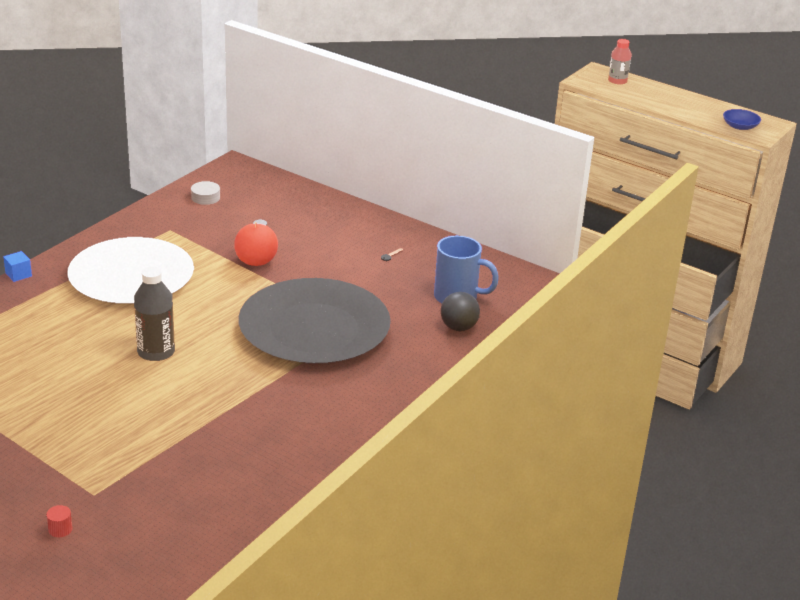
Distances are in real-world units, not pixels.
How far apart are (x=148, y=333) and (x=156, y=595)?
0.506 metres

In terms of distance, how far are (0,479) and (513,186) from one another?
1000 mm

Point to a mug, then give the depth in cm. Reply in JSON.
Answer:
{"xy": [460, 268], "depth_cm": 225.5}

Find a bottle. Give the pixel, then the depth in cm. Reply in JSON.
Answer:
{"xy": [154, 317], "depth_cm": 208.1}

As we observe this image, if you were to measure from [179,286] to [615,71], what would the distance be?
1710 millimetres

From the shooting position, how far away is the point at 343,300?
2279 mm

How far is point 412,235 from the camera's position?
2488 mm

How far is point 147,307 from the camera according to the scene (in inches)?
81.55

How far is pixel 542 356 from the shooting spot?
6.172 ft

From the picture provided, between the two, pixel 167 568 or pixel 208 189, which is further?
pixel 208 189

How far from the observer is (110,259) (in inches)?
92.86

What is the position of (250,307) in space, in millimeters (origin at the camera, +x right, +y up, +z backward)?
(-243, -12, -2231)

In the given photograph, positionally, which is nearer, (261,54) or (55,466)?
(55,466)

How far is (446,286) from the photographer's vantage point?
7.480 ft

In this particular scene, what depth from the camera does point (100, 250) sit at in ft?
7.767

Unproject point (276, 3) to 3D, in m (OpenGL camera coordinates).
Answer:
(-0.497, 1.194, -5.520)

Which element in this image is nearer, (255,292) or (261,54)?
(255,292)

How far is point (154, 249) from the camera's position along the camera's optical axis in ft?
7.815

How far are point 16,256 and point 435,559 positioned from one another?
3.098 ft
